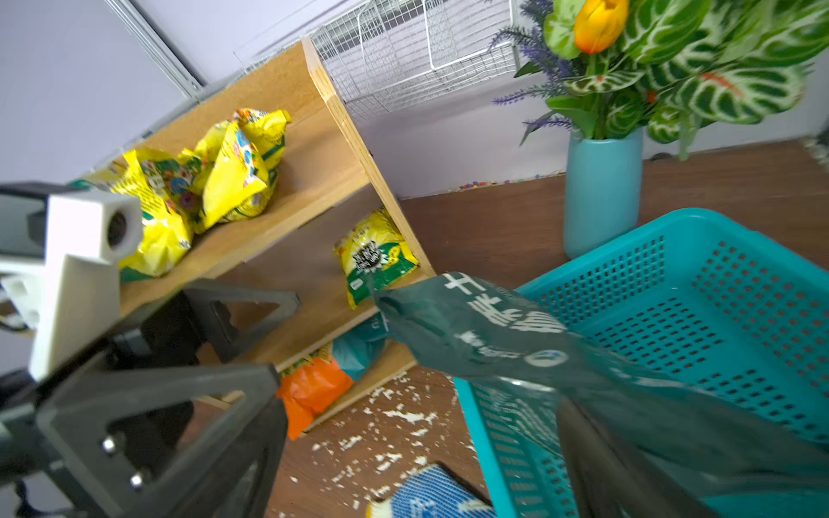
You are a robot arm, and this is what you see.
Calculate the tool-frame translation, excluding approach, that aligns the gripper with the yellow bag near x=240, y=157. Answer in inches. left 6.8 in, up 1.6 in
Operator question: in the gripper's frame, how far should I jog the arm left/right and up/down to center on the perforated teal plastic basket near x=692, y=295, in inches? right 13.5 in, down 4.7 in
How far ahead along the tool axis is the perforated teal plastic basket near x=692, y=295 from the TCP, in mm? around 246 mm
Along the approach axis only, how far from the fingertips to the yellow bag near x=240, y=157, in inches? around 8.7 in
